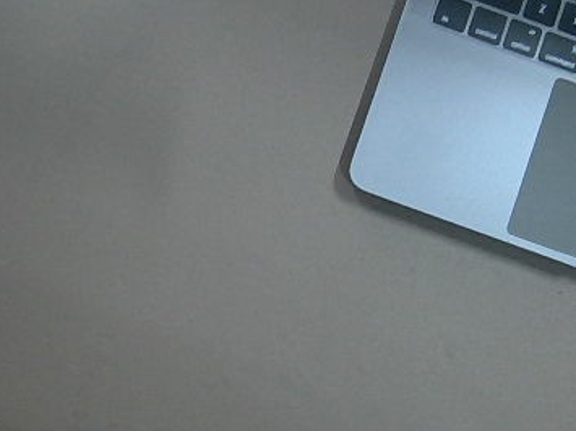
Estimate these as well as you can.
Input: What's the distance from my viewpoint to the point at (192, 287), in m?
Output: about 0.371 meters
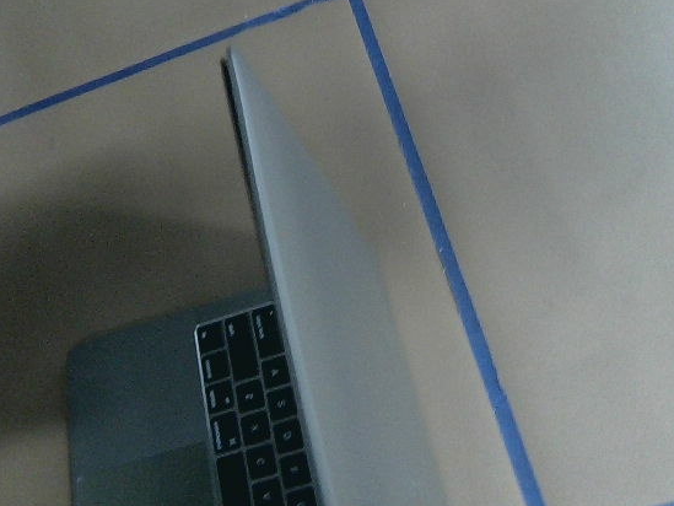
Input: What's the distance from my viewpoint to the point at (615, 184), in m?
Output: about 0.348 meters
